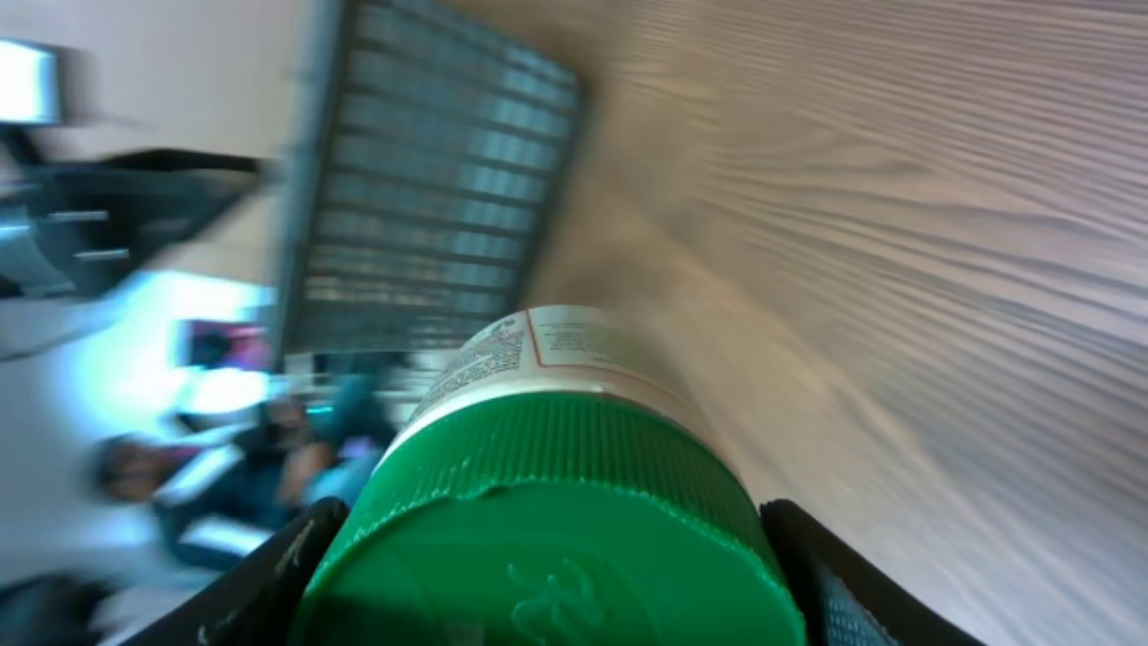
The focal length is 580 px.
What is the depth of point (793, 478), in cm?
35.1
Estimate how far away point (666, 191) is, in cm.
49.7
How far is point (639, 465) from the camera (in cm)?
7.0
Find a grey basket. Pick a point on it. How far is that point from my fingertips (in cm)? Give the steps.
Where the fingertips would meet: pixel (567, 534), depth ≈ 9.5 cm
Grey basket: pixel (443, 122), depth ≈ 53.5 cm
Ahead = object depth - fingertip depth = 53.5 - 9.5 = 44.0 cm
Right of the fingertips ≈ -11.5 cm
Down from the fingertips ≈ -21.7 cm
Distance = √(ahead² + right² + down²) = √(44.0² + (-11.5)² + (-21.7)²) = 50.4 cm
